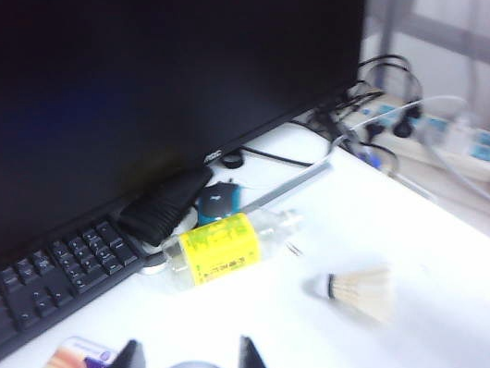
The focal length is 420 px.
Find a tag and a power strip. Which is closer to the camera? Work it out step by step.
Tag: pixel (221, 247), depth ≈ 47.5 cm
Power strip: pixel (478, 156), depth ≈ 66.4 cm
Comparison: 47.5 < 66.4
Closer to the camera: tag
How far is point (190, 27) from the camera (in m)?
0.421
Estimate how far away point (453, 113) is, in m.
0.725
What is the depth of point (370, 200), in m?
0.583
